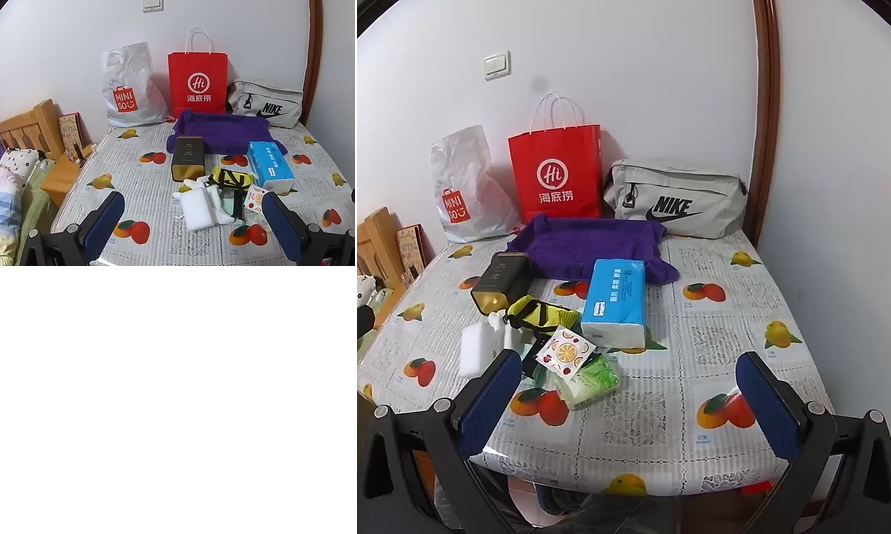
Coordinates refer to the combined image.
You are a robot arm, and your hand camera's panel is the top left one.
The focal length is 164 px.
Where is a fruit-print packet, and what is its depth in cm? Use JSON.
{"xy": [255, 198], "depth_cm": 32.7}
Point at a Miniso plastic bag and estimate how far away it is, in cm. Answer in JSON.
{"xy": [129, 88], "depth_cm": 51.4}
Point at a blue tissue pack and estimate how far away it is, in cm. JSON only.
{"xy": [269, 163], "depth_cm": 38.2}
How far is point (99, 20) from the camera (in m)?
0.49
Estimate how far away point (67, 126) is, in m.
0.74
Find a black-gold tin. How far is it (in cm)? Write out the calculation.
Position in the image: (188, 159)
Edges: (171, 159), (204, 158)
Size in pixels = √((204 − 171)² + (159 − 158)²) = 33 px
Actual size ≈ 7.9 cm
Distance = focal length × actual size / size in pixels = 164 × 7.9 / 33 = 39.3 cm
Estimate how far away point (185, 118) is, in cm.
64.5
